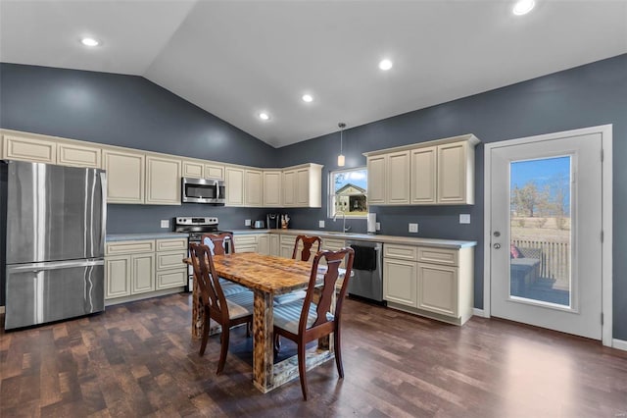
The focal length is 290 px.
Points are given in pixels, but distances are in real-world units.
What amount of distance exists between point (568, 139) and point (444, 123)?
1.32 m

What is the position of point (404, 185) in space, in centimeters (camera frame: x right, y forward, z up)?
(122, 385, 31)

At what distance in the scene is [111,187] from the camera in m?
3.96

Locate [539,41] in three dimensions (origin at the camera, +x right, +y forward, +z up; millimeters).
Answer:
(2136, 2697, 1580)

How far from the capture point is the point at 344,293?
2.15 metres

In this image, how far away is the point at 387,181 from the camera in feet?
13.2

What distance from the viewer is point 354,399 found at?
1.90 m

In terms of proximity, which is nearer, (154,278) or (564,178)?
(564,178)

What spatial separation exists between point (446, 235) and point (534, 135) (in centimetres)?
147

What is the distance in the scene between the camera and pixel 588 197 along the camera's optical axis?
282 cm

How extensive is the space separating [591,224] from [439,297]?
1.62m

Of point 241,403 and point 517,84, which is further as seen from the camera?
point 517,84

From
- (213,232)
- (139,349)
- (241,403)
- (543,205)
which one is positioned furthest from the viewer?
(213,232)

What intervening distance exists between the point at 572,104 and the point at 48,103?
615 cm

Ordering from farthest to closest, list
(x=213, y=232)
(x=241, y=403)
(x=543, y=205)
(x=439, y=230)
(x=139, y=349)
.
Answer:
(x=213, y=232) → (x=439, y=230) → (x=543, y=205) → (x=139, y=349) → (x=241, y=403)

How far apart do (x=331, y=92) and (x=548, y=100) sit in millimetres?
2517

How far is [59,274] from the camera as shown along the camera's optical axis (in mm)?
3188

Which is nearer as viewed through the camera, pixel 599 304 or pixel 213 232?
pixel 599 304

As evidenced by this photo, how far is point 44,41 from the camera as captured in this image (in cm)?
313

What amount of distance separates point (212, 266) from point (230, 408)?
0.91 meters

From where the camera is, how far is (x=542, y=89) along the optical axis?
3.08 meters

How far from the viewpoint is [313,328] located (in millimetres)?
2021

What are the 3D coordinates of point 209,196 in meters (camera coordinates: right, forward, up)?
(-1.81, 4.95, 0.21)
